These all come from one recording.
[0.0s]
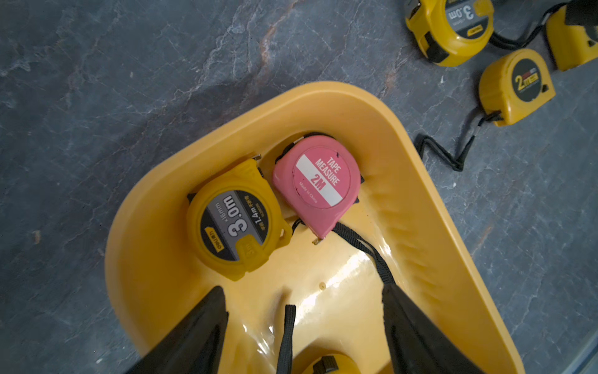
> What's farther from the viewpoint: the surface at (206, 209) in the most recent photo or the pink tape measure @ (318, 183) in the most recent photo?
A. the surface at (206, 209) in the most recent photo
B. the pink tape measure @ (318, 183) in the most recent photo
B. the pink tape measure @ (318, 183) in the most recent photo
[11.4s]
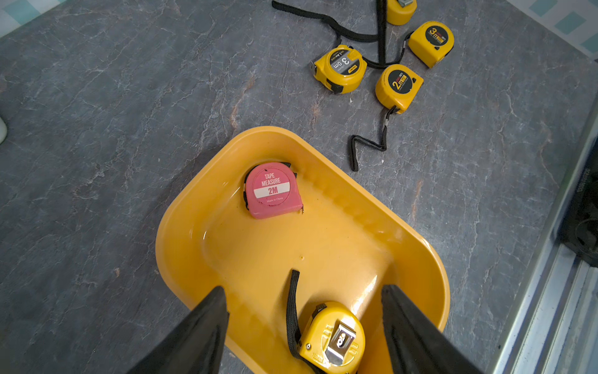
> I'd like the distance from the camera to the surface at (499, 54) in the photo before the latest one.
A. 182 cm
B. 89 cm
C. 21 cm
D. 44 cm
C. 21 cm
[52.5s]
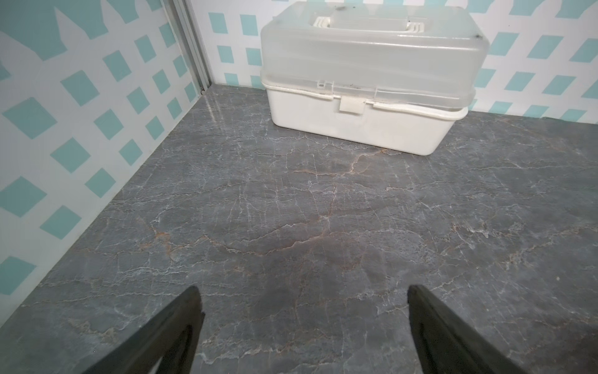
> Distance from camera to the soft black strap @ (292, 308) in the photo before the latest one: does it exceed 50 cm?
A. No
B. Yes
A. No
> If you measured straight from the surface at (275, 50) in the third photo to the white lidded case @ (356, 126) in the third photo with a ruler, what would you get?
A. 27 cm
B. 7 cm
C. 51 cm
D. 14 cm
D. 14 cm
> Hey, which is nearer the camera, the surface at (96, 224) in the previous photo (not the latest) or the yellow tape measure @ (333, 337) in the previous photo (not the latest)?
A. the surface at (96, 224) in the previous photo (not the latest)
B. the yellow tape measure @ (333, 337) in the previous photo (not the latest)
B. the yellow tape measure @ (333, 337) in the previous photo (not the latest)
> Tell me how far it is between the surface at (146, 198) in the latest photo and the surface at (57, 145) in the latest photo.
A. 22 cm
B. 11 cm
B. 11 cm
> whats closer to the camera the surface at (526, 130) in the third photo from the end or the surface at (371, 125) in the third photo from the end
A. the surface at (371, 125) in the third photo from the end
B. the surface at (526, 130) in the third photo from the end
A. the surface at (371, 125) in the third photo from the end
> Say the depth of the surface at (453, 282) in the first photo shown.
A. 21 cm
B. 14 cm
B. 14 cm
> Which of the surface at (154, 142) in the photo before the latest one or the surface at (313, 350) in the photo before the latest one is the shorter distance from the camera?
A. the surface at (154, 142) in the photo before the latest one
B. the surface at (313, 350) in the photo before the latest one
B. the surface at (313, 350) in the photo before the latest one
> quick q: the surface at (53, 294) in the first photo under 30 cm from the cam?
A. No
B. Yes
B. Yes
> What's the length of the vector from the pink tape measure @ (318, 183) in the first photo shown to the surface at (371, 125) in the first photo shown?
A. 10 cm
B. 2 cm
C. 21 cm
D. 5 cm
D. 5 cm
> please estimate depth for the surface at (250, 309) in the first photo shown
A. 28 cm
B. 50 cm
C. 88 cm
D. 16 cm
D. 16 cm
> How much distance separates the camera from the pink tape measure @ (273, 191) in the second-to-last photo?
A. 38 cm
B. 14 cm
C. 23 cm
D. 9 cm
C. 23 cm
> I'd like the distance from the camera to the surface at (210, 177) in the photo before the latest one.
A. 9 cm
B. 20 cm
B. 20 cm
